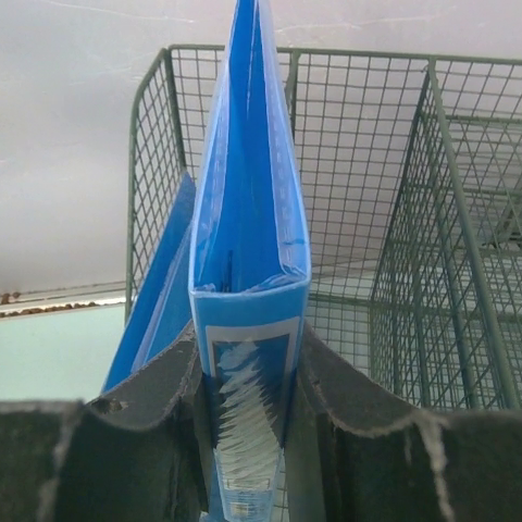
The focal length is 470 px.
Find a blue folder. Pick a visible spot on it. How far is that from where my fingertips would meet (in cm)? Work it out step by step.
Where the fingertips would meet: at (250, 314), depth ≈ 14.9 cm
Blue folder: at (247, 218), depth ≈ 8.5 cm
Forward = object depth − fingertip depth = 8.5 − 14.9 = -6.4 cm
Right of the fingertips ≈ 0.0 cm
Down from the fingertips ≈ -2.5 cm
Straight-line distance = √(forward² + right² + down²) = √((-6.4)² + 0.0² + (-2.5)²) = 6.9 cm
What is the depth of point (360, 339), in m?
0.450
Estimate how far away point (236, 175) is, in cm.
8.7
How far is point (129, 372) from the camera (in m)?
0.245
